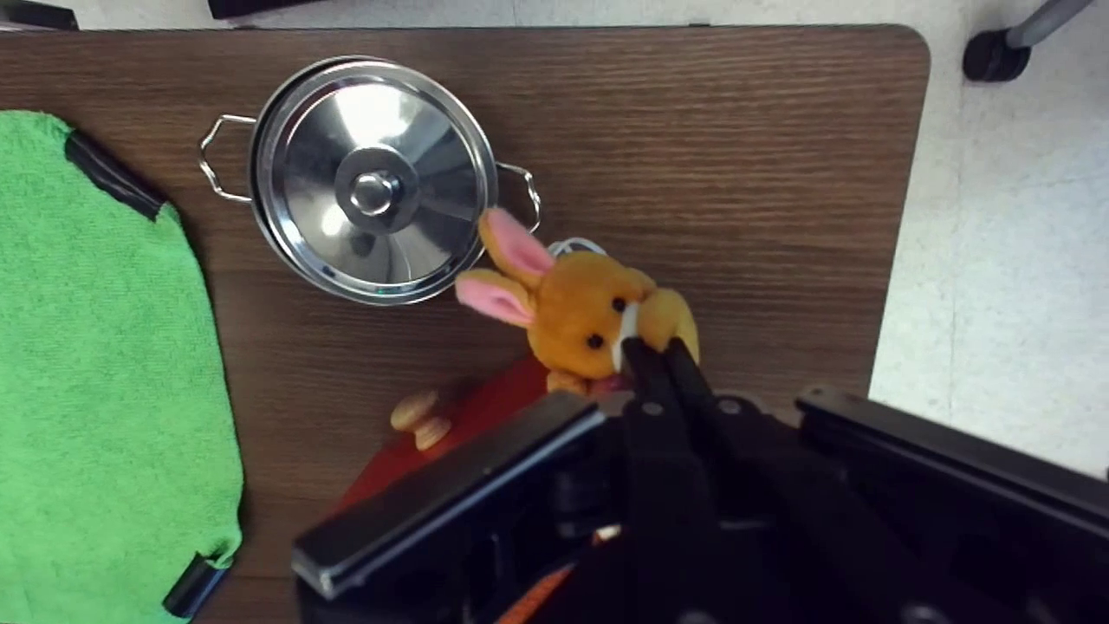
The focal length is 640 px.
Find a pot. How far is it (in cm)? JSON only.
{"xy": [371, 165], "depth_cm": 25.8}
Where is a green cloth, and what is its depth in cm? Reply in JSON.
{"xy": [121, 466], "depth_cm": 34.9}
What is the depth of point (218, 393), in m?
0.331
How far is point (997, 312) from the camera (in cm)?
96.6
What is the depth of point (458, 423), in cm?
28.1
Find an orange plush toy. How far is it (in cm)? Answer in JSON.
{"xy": [583, 302], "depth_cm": 16.8}
